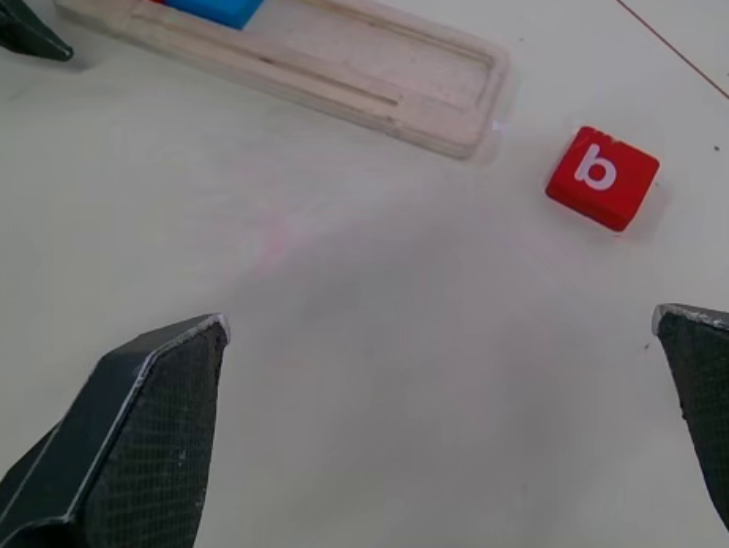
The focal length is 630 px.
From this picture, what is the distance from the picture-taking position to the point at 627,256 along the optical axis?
20.4 centimetres

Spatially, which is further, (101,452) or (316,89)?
(316,89)

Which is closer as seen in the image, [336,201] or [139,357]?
[139,357]

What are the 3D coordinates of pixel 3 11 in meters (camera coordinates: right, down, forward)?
(-0.120, -0.087, 0.212)

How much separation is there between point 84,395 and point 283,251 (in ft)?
0.411

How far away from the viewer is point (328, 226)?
20.1cm

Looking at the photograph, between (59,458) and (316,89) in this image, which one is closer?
(59,458)

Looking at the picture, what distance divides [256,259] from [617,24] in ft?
0.621

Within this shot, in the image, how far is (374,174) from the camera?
0.215 metres

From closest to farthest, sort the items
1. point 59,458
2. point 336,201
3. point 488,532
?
1. point 59,458
2. point 488,532
3. point 336,201

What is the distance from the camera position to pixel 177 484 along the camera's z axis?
0.252ft

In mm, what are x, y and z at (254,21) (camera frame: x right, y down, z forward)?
(-42, -96, 243)

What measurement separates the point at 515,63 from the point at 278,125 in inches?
3.84

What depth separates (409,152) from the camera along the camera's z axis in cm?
22.3

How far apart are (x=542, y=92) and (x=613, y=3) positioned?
2.75 inches

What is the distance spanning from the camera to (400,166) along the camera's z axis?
0.716 feet

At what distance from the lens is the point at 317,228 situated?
0.200 m

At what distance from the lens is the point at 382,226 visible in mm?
202

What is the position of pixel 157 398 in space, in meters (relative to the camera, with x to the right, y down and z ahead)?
(-0.024, 0.015, 0.072)

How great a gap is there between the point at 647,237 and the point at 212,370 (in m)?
0.166

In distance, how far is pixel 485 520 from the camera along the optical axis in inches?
5.96

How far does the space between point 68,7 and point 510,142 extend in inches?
6.70

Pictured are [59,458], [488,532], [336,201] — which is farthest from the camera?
[336,201]
